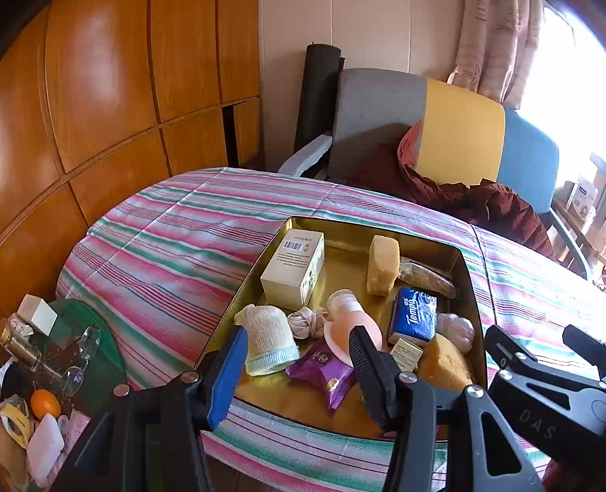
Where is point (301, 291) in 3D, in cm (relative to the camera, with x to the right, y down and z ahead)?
(-0.2, 5.0, 26.1)

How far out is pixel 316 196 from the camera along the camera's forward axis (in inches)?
20.66

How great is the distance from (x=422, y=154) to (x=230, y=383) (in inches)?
41.56

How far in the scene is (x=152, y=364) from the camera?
225mm

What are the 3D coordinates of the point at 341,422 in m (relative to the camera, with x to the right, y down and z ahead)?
(0.039, 0.170, 0.186)

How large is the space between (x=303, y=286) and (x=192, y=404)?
0.209 metres

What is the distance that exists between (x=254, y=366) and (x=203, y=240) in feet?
0.901

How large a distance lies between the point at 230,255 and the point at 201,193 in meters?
0.268

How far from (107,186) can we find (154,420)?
76.2 centimetres

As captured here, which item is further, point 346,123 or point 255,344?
point 346,123

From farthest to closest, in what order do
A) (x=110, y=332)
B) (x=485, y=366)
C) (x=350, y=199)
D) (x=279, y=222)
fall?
(x=350, y=199), (x=279, y=222), (x=110, y=332), (x=485, y=366)

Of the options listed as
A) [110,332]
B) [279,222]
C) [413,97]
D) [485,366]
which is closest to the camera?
[485,366]

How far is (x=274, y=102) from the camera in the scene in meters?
1.235

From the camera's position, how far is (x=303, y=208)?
0.485 metres

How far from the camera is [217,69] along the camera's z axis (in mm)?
820

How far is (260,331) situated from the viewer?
0.734 ft

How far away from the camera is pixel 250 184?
58.0 centimetres

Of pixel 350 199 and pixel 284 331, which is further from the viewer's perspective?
pixel 350 199

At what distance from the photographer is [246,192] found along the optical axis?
21.64 inches

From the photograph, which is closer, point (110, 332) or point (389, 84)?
point (110, 332)

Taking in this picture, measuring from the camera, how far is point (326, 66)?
915 mm

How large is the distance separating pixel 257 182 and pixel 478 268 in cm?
53.4

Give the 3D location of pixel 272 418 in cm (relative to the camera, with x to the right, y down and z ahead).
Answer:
(-2.9, 16.8, 19.0)
